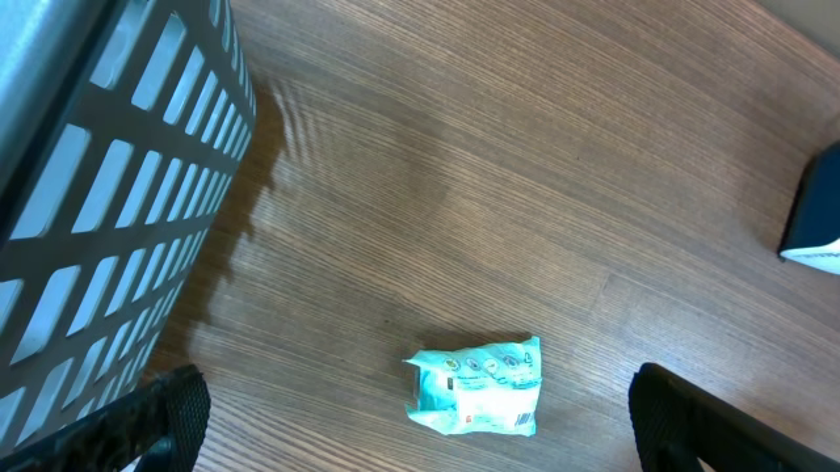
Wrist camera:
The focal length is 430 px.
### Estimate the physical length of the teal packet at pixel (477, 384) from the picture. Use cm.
9.8

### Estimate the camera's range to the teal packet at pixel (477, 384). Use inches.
12.5

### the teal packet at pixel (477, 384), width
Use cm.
6.1

